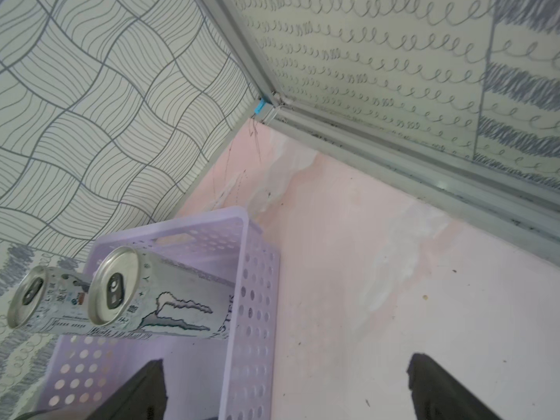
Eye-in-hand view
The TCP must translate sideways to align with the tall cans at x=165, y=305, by nine centimetres left.
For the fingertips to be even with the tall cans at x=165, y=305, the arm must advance eight centimetres.
